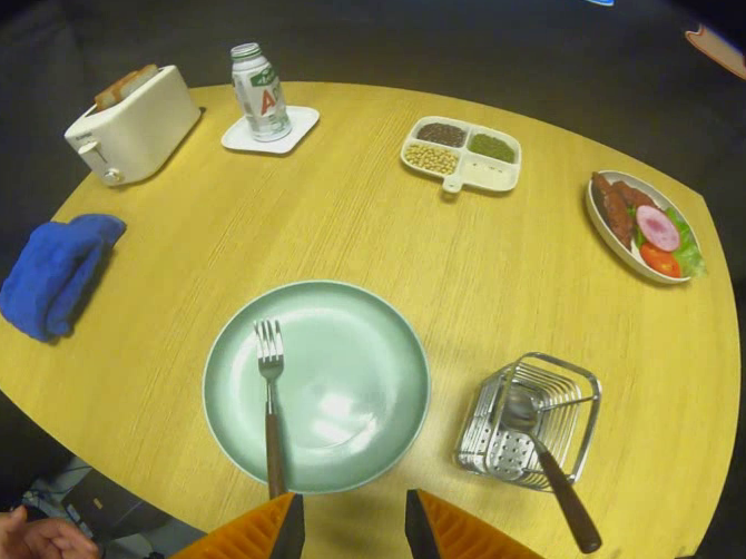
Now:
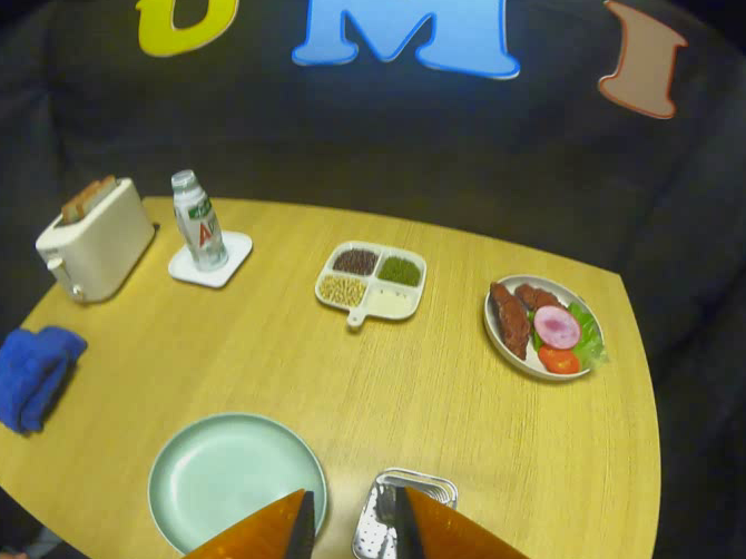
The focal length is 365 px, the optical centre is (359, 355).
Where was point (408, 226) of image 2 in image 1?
[494, 112]
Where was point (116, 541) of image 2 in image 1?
[161, 463]
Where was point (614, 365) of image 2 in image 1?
[709, 279]
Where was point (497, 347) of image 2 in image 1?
[603, 236]
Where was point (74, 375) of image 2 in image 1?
[110, 262]
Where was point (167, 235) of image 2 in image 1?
[216, 116]
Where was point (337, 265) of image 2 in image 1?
[422, 135]
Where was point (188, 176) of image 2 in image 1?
[250, 47]
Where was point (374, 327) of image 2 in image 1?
[471, 198]
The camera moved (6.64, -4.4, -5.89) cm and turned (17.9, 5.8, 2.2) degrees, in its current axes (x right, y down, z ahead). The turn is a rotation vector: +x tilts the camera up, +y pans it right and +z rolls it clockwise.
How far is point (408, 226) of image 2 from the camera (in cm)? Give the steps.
In image 1: (494, 112)
Lens distortion: too large to triangulate
Estimated depth ≈ 67.7 cm
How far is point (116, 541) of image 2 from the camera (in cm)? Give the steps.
In image 1: (161, 463)
Lens distortion: too large to triangulate
Estimated depth ≈ 30.2 cm
